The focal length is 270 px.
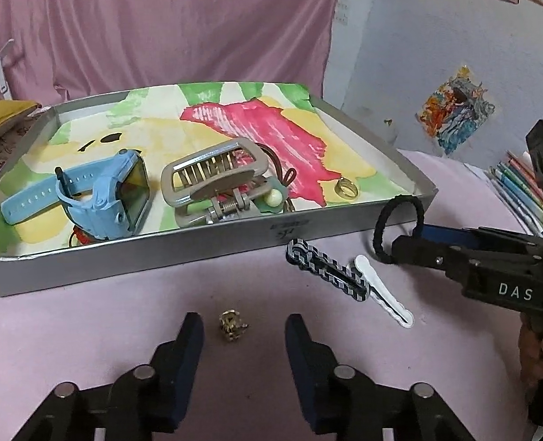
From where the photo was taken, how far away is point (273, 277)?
151 mm

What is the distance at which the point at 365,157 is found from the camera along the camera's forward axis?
29.2 cm

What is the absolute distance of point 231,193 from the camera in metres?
0.145

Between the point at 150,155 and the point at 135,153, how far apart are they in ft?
0.269

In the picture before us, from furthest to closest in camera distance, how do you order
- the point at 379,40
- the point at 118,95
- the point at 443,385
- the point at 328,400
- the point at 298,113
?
1. the point at 379,40
2. the point at 298,113
3. the point at 118,95
4. the point at 443,385
5. the point at 328,400

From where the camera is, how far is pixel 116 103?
26.4 centimetres

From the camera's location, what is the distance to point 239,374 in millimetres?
106

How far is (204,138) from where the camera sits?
0.256 meters

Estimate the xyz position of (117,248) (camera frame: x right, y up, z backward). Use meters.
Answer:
(-0.069, -0.011, -0.109)

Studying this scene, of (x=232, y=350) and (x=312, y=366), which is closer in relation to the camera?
(x=312, y=366)

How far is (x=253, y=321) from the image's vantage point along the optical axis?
0.419 ft

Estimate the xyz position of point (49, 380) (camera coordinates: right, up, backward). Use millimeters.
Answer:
(-100, -70, -75)

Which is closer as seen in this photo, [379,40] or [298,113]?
[298,113]

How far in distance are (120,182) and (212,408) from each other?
116mm

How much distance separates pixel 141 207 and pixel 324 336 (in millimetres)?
129

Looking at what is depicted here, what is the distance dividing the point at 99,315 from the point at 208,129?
221 millimetres

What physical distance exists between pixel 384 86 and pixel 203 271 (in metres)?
1.391

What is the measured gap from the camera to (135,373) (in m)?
0.064

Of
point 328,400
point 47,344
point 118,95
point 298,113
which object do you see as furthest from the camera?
point 298,113

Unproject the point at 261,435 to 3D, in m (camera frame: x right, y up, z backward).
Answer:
(-0.002, -0.088, -0.087)

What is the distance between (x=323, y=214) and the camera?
0.152m

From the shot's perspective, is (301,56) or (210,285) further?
(301,56)

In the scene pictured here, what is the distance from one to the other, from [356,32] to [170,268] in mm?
1564
